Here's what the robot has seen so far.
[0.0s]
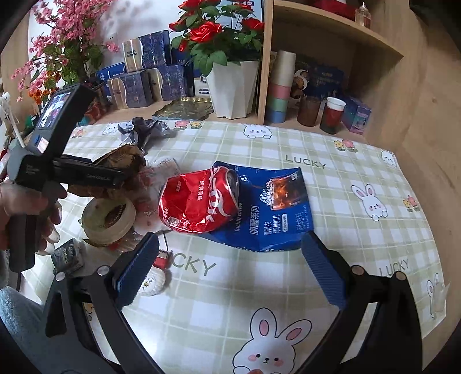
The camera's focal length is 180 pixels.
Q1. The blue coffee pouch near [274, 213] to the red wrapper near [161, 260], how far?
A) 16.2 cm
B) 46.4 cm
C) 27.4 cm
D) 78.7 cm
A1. A)

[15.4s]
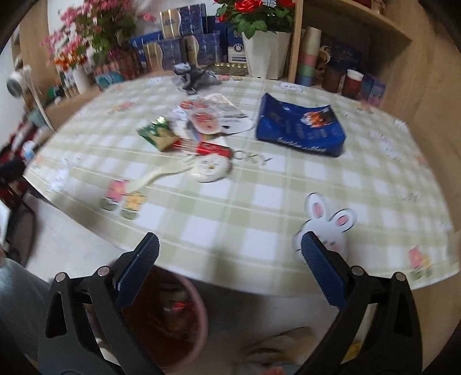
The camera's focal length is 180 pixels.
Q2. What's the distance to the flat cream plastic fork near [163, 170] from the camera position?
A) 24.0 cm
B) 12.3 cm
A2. A)

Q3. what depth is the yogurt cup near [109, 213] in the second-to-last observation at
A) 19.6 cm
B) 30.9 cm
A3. A)

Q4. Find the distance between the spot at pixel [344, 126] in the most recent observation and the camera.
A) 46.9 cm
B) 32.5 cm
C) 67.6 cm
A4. B)

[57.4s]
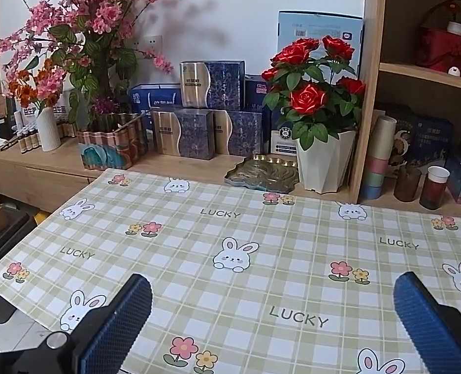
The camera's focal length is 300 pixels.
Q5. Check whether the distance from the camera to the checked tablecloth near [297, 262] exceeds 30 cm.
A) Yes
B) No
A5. A)

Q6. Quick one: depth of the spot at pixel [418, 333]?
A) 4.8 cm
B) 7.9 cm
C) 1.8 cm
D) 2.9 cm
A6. B)

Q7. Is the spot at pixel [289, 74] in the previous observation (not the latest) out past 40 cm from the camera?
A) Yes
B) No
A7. A)

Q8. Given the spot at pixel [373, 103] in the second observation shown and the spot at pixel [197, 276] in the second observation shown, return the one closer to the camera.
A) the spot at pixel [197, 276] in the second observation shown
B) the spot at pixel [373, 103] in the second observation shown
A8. A)

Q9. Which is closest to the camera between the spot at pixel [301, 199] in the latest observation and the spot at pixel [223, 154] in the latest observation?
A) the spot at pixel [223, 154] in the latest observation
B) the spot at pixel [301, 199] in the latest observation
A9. B)

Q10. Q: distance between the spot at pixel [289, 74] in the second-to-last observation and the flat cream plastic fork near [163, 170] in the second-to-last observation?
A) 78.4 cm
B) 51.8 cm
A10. B)

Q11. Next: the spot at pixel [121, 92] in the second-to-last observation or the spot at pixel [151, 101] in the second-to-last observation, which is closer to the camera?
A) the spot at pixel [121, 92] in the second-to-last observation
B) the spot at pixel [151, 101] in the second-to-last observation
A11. B)

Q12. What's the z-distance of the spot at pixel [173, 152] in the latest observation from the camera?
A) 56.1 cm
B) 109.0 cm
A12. B)

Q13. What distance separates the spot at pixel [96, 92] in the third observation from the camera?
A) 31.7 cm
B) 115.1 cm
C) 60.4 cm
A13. B)

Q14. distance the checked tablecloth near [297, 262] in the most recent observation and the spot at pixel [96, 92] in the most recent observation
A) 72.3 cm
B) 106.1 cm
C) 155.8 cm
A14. B)

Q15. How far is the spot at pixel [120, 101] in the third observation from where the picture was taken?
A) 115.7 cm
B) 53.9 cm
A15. A)

